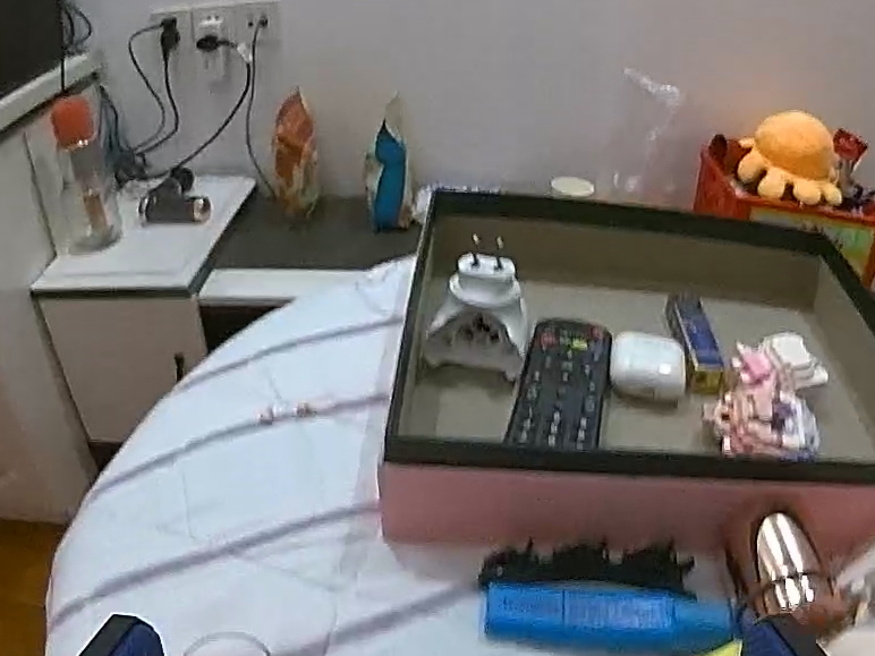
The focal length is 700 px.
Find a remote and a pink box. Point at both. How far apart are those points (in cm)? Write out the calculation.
Remote: at (560, 397), depth: about 34.5 cm
Pink box: at (792, 274), depth: about 44.3 cm
Offset in the image plane: about 20.9 cm
Depth offset = 44.3 - 34.5 = 9.8 cm
Total distance = sqrt(offset in the image plane^2 + depth offset^2) = sqrt(20.9^2 + 9.8^2) = 23.1 cm
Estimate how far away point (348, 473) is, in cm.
32.7
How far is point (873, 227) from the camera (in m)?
0.99
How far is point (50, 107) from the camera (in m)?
0.95
